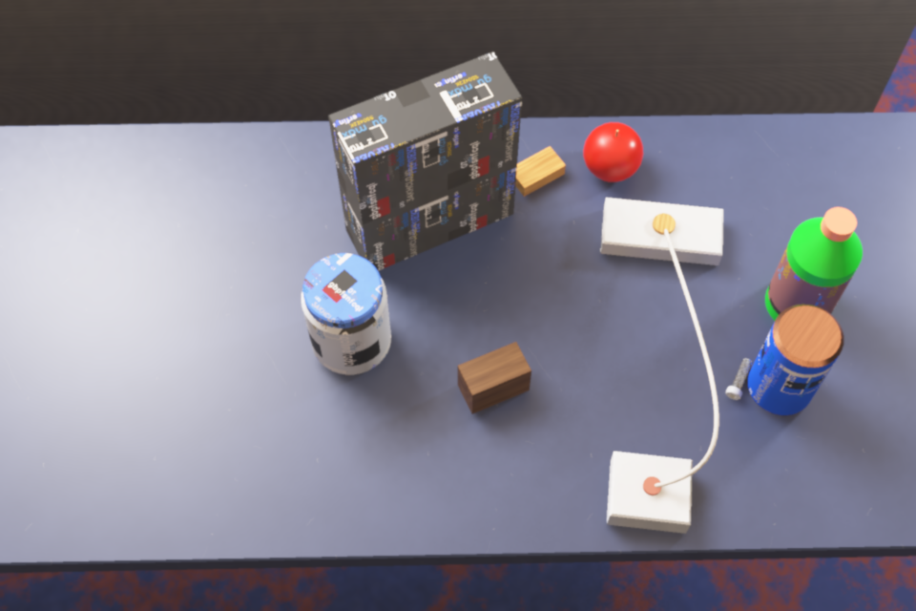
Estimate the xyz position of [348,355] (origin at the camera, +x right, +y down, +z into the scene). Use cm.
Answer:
(-10.8, 4.9, 121.8)

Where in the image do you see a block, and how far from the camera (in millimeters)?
(494, 377), 1210 millimeters

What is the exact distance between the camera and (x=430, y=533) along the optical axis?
118.5 cm

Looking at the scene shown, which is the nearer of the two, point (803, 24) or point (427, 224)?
point (427, 224)

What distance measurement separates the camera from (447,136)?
1.17 meters

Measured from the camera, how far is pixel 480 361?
1.22 metres

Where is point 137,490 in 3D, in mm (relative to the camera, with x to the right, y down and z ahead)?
(-313, 180, 1206)

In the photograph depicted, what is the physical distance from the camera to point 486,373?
1.21 metres

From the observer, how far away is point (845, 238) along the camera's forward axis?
1.16 meters

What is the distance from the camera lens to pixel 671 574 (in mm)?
1946

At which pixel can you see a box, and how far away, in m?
(428, 160), 1.188 m

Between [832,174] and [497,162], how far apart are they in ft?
1.31

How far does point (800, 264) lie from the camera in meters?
1.19

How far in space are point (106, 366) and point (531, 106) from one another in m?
0.89

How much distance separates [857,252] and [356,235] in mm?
502

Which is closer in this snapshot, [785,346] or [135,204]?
[785,346]

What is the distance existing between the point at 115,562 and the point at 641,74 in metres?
1.09

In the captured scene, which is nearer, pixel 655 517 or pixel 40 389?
pixel 655 517

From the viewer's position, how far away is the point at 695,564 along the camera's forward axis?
1.95m
